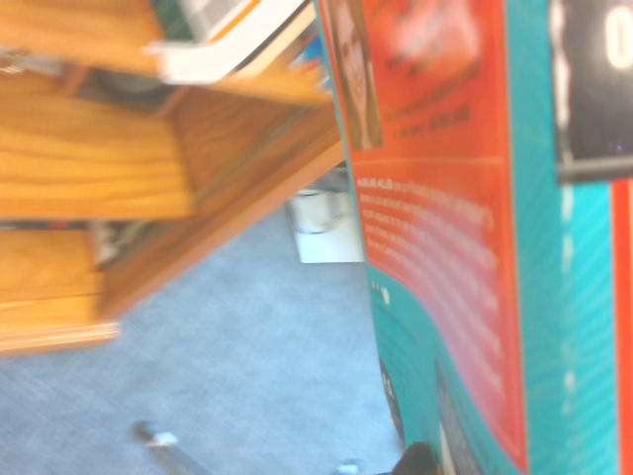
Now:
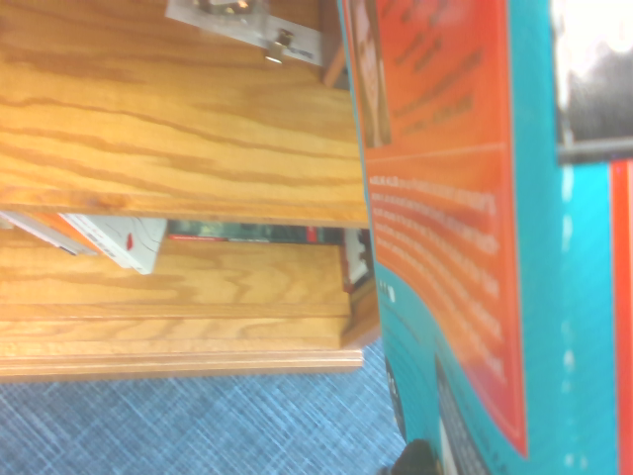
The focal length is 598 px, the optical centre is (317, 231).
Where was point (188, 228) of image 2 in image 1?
out of view
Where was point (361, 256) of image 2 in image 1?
[107, 240]
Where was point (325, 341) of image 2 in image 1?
[78, 318]
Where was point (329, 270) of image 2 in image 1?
[75, 253]
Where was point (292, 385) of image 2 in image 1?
[44, 362]
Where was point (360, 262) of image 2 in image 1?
[105, 245]
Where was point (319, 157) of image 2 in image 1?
[61, 159]
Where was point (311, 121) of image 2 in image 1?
[51, 126]
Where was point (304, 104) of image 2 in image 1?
[43, 110]
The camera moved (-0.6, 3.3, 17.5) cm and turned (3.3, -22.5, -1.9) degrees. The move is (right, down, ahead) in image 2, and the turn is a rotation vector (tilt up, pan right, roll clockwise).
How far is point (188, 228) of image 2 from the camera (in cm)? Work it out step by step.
Match in image 1: out of view, so can't triangulate
Depth ~ 100.6 cm
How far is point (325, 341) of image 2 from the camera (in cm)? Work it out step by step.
Match in image 1: (78, 318)
Lens distortion: small
Without the rotation = (78, 318) rotated by (-3.3, 22.5, 1.9) degrees = (320, 343)
Parallax in x = 320 - 325 = -5 px, too small to triangulate
Depth ~ 105.7 cm
